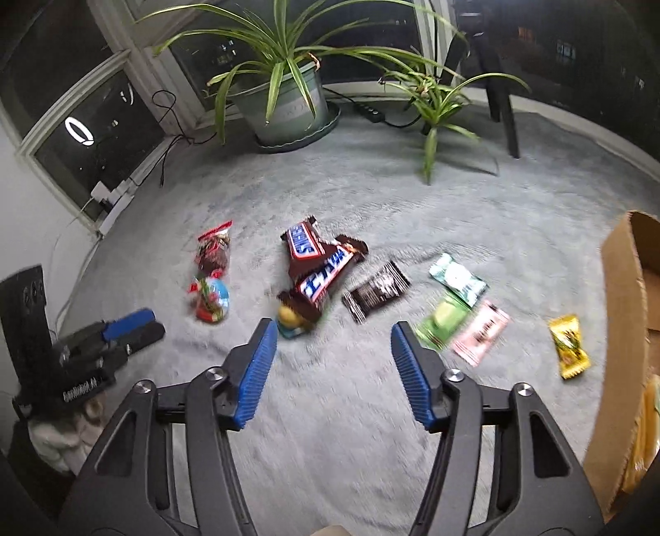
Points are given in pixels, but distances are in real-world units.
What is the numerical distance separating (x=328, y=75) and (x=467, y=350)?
51.6 centimetres

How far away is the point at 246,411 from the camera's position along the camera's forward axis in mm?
66

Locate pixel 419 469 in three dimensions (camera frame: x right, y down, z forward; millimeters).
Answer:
(59, 140, 120)

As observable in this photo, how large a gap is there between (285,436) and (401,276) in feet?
0.51

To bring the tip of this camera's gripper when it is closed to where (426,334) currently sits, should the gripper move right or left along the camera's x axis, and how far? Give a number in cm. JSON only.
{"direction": "right", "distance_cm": 6.9}

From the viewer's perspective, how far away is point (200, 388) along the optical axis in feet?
0.21

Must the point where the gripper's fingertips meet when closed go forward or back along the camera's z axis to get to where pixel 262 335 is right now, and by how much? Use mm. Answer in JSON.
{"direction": "back", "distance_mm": 29}

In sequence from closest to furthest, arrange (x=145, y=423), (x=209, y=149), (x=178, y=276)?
(x=145, y=423) < (x=178, y=276) < (x=209, y=149)

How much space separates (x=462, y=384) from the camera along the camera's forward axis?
68 mm

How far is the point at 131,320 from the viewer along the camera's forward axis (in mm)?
182

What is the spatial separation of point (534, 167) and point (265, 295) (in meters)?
0.34

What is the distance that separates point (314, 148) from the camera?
0.34 metres

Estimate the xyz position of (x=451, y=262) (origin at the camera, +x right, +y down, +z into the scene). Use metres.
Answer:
(0.099, 0.001, 0.194)

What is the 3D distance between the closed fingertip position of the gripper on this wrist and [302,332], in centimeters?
7.7

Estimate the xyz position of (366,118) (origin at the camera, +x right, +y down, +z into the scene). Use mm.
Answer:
(55, -222, 351)

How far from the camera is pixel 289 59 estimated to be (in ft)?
0.77

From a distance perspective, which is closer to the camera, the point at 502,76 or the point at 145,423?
the point at 145,423

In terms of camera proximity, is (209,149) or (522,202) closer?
(522,202)

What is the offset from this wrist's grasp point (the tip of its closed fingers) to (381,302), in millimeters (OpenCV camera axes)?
(37, -5, 60)

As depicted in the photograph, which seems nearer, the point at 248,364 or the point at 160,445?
the point at 160,445

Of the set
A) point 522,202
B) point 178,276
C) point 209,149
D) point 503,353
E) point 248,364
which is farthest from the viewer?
point 209,149

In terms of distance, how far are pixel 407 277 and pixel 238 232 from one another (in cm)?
19.8

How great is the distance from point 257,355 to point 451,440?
0.07 m

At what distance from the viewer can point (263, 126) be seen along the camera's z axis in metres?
0.33

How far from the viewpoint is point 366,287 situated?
0.647 ft

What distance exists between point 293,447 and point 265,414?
0.04 m

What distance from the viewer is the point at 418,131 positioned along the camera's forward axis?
30.2cm
